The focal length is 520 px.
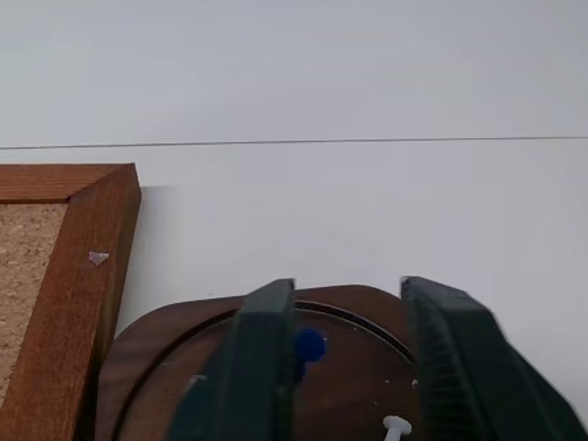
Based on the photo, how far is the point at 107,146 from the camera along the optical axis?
193mm

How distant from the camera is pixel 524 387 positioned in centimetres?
6.3

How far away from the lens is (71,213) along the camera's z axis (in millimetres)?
162

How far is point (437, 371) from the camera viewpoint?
7.5 cm

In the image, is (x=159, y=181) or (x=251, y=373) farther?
(x=159, y=181)

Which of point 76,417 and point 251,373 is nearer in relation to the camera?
point 251,373

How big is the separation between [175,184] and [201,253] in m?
0.033

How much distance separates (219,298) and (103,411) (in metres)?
0.042

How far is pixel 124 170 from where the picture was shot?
0.176 m

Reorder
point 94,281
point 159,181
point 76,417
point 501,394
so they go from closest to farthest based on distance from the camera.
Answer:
1. point 501,394
2. point 76,417
3. point 94,281
4. point 159,181

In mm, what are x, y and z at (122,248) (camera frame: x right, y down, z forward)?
(-52, 9, 158)

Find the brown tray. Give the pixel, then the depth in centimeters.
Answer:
(159, 369), 12.9 centimeters

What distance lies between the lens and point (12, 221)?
16.1 centimetres

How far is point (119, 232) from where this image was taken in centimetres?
15.7

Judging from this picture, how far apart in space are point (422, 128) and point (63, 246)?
0.150m

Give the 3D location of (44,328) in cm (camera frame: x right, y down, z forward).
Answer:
(-6.6, 2.9, 13.4)

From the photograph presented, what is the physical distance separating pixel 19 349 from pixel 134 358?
0.031 meters

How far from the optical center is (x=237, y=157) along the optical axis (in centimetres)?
19.8
